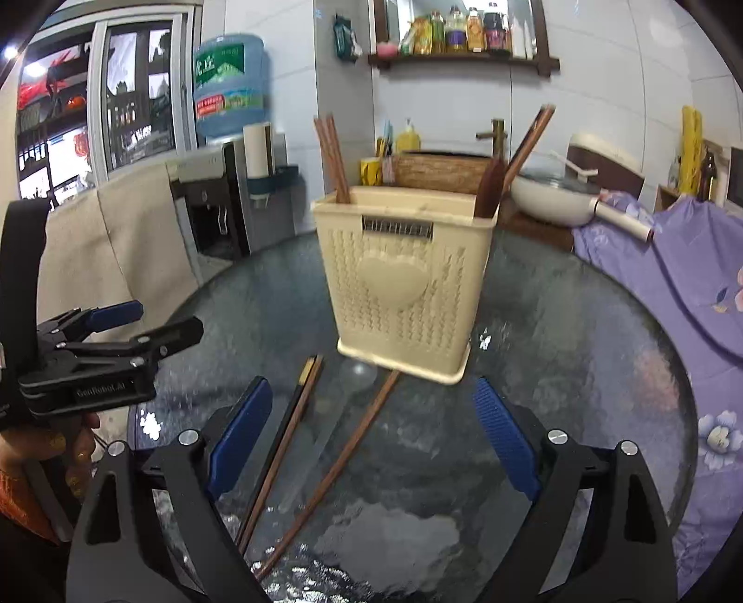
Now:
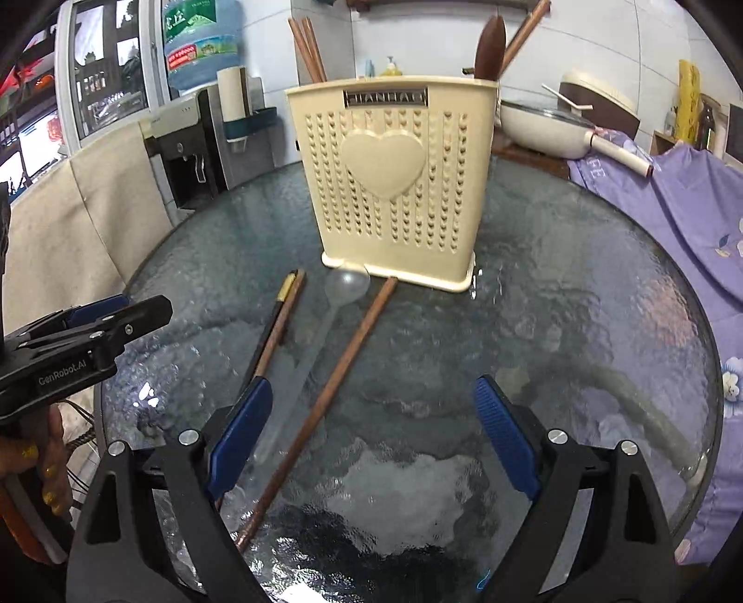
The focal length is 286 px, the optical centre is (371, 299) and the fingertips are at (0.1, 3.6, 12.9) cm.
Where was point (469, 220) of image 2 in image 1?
[463, 326]
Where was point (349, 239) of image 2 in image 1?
[362, 334]
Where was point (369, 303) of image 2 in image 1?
[376, 391]
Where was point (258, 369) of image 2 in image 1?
[282, 443]
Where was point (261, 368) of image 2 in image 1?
[284, 441]
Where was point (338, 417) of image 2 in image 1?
[347, 482]
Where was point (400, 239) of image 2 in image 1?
[405, 339]
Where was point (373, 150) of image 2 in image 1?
[385, 270]
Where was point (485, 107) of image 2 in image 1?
[481, 243]
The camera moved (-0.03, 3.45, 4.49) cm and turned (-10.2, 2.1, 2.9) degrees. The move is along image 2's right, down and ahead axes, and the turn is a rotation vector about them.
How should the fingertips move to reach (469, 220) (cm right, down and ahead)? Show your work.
Same point in image 1: (463, 326)
Lens distortion: too large to triangulate
Depth ~ 18.0 cm
Right of the camera ~ 6.6 cm
Down from the camera ~ -5.4 cm
From the fingertips = (right, down, depth) - fingertips = (6.6, -5.4, 18.0) - (0.1, 3.6, 12.9) = (6.5, -9.0, 5.1) cm
Between the fingers? no
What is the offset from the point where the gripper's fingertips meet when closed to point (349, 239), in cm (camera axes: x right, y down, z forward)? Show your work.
Same point in image 1: (362, 334)
Lens distortion: small
With the camera's turn undone = (362, 334) rotated by (10.2, -2.1, -2.9) degrees = (352, 284)
Shift in y = 284 - 239 = 45 px
Pixels from centre = 284 - 299 = -15 px
Depth = (focal length * move down - pixels from centre * move ahead) / shift = (286 * 3.45 - (-15) * 4.49) / 45 = (986.7 - (-67.35)) / 45 = 1054.05 / 45 = 23.4 cm
Right of the camera = (x - centre x) * depth / focal length = (349 - 371) * 23.4 / 286 = -1.8 cm
Down from the camera = (y - centre y) * depth / focal length = (239 - 299) * 23.4 / 286 = -4.9 cm
From the fingertips = (right, down, depth) - fingertips = (-1.8, -4.9, 23.4) - (0.1, 3.6, 12.9) = (-1.9, -8.5, 10.5) cm
Between the fingers? no
